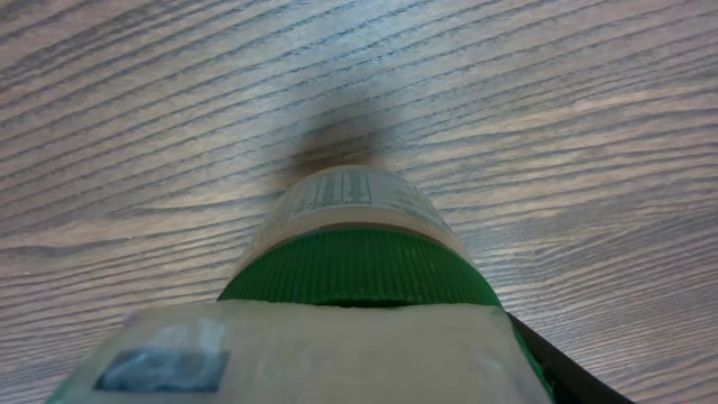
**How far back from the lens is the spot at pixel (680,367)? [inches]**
8.7

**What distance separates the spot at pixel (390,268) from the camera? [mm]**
66

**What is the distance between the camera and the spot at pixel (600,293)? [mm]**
206

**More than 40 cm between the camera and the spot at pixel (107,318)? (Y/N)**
N

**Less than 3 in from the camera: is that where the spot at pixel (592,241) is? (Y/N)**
N

